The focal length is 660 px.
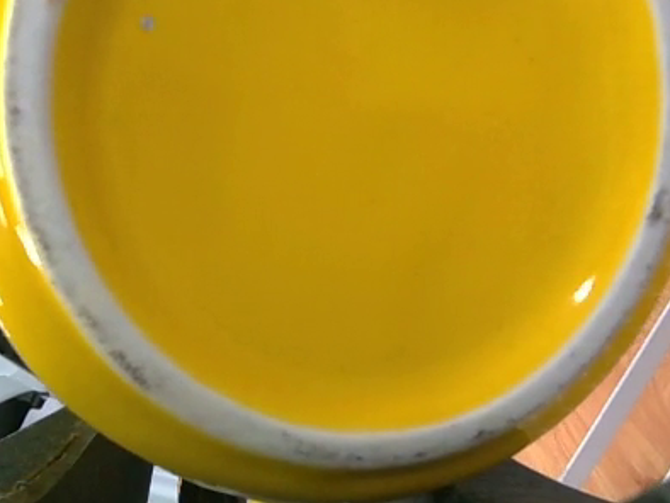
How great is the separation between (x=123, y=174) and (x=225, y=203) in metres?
0.010

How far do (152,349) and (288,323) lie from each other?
14 millimetres

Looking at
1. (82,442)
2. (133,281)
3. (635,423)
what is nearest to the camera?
(133,281)

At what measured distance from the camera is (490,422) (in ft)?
0.231

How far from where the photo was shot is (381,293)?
7.0 cm

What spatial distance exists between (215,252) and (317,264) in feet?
0.035

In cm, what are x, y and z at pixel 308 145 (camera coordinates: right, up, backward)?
(-0.3, 1.1, -6.8)

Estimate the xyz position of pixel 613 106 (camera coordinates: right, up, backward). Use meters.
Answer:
(0.030, 0.015, -0.074)

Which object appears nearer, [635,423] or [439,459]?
[439,459]

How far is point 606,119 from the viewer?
0.074 m

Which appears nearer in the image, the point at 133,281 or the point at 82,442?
the point at 133,281

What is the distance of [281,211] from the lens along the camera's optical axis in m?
0.067

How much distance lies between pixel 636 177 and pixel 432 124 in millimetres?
23

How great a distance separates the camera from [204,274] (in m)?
0.064

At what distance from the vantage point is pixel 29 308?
0.058m

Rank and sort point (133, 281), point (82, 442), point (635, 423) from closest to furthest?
1. point (133, 281)
2. point (82, 442)
3. point (635, 423)

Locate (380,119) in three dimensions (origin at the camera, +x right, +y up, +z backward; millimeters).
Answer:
(5, 14, -70)

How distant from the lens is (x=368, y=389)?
6.9 cm

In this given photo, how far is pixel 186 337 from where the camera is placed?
2.45 inches

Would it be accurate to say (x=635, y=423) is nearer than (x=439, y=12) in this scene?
No

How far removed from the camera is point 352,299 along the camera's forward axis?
6.9 centimetres

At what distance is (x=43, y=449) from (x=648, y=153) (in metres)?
0.083

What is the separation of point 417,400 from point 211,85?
38 mm
